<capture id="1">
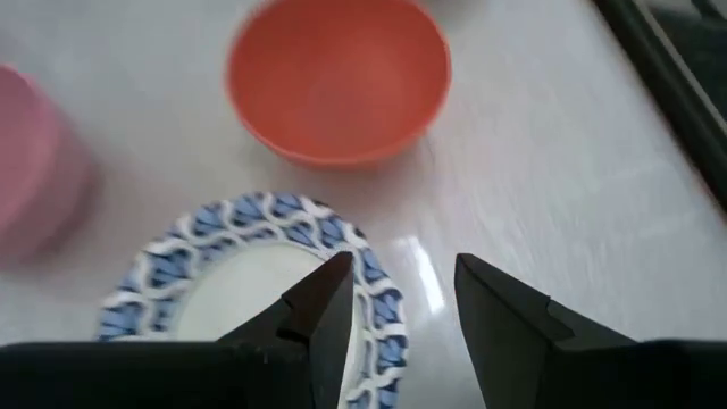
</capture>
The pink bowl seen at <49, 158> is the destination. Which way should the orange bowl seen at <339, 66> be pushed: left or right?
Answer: Left.
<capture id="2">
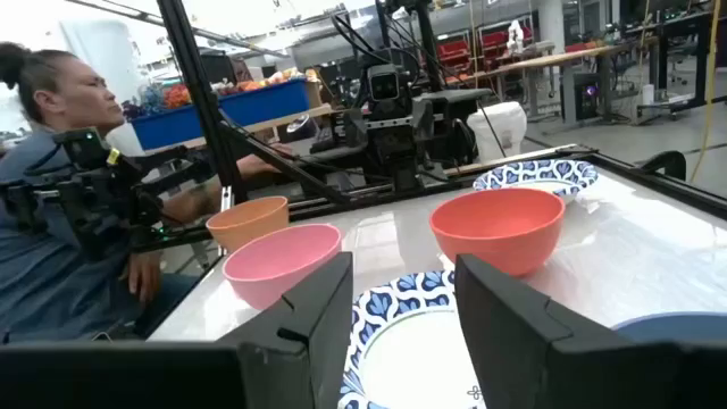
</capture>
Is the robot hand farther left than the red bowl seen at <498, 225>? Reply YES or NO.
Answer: YES.
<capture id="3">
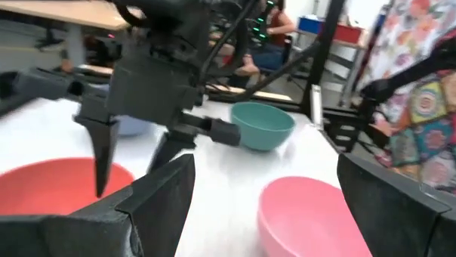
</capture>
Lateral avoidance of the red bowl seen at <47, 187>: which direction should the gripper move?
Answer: Right.
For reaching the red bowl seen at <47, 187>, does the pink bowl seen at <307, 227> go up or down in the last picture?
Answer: Up.
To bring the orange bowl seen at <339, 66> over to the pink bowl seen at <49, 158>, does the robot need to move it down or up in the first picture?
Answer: Down.
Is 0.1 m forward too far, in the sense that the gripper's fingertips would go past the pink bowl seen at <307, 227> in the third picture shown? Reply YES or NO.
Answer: NO.
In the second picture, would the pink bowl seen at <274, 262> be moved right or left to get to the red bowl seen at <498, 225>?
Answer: Right.
